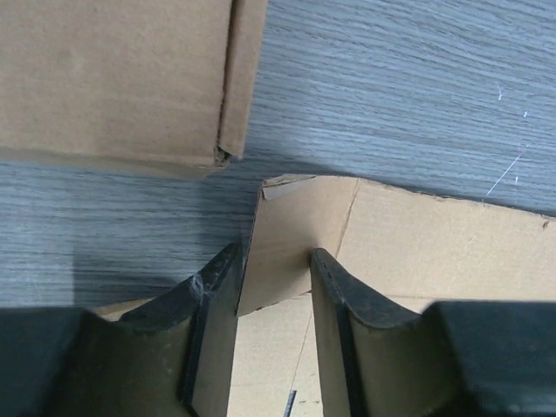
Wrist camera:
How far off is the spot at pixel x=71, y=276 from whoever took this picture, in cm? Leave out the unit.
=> 13.4
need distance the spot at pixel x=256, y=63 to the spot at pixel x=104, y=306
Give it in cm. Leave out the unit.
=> 12.0
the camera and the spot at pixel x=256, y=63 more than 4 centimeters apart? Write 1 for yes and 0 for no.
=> 1
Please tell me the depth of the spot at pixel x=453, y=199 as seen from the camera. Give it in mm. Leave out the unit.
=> 173
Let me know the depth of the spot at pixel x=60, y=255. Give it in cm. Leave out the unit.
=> 13.0
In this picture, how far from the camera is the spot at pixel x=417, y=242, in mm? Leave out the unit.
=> 172
